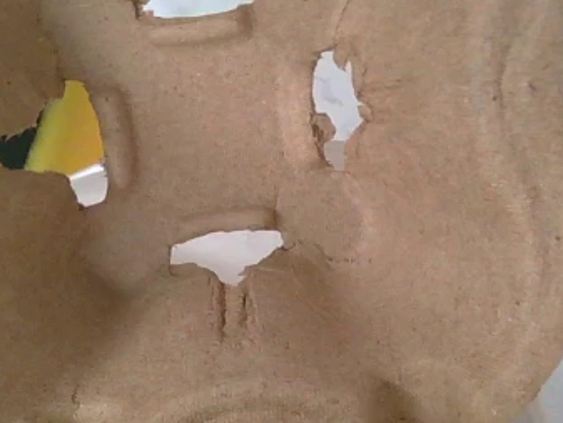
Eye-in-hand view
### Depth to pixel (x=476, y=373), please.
About 9.6 centimeters

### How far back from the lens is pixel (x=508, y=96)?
About 9.2 centimeters

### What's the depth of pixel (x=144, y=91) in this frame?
About 11.7 centimeters

